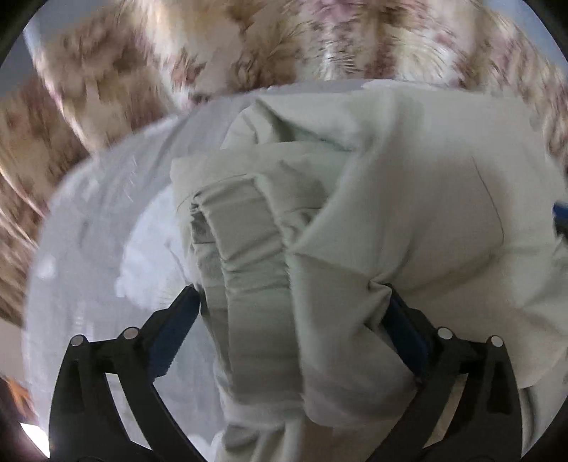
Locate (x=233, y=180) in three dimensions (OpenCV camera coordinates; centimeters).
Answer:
(-2.7, -2.6, 11.5)

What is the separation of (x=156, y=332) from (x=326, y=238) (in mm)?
83

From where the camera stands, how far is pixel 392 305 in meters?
0.086

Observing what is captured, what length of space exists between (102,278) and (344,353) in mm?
200

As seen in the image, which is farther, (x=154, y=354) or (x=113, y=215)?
(x=113, y=215)

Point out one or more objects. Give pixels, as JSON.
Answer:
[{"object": "pale garment", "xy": [390, 177]}]

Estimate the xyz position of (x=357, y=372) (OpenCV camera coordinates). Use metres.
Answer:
(0.028, 0.055, 0.067)

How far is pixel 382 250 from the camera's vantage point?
0.324 feet

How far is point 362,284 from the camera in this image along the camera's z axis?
3.61 inches

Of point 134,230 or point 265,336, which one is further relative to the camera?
point 134,230

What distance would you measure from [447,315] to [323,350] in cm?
7.9

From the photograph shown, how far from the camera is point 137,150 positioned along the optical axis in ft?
0.770

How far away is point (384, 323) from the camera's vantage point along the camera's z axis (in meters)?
0.089

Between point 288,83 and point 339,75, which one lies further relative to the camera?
point 288,83

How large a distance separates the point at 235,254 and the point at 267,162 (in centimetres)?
5.7

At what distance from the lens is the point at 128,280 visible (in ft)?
0.461

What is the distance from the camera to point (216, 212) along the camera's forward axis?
4.25 inches

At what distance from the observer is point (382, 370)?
0.066 m
